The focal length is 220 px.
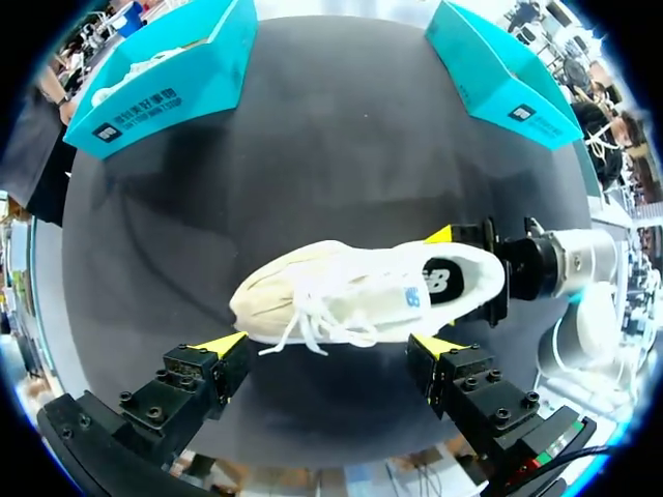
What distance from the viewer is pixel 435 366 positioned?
0.07 meters

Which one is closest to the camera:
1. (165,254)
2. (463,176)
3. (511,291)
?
(511,291)

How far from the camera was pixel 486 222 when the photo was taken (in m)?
0.22

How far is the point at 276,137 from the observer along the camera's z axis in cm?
27.0

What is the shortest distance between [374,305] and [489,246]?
17.0 centimetres

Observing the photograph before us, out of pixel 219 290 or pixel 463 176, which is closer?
pixel 219 290

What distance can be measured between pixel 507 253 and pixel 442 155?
6.98 inches

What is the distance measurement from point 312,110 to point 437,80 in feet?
0.89

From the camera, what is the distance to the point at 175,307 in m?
0.26

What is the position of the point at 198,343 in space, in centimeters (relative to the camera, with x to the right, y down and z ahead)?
(-19.1, 13.0, 25.7)

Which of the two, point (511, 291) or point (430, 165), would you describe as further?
point (430, 165)

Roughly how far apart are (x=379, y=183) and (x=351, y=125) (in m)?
0.10

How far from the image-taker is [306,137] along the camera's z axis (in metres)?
0.27

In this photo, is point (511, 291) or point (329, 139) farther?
point (329, 139)

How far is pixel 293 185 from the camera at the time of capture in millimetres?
271

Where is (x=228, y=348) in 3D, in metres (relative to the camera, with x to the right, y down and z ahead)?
(-0.044, 0.041, 0.081)

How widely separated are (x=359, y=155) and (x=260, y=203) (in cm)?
14.8

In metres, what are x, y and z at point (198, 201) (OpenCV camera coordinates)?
(-0.185, -0.073, 0.262)

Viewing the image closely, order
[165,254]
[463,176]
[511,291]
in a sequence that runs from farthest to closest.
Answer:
[463,176] → [165,254] → [511,291]

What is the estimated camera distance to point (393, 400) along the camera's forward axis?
27.3 centimetres

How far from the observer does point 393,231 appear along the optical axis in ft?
0.91

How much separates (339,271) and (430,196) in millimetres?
193

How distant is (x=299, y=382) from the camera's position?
26.5cm
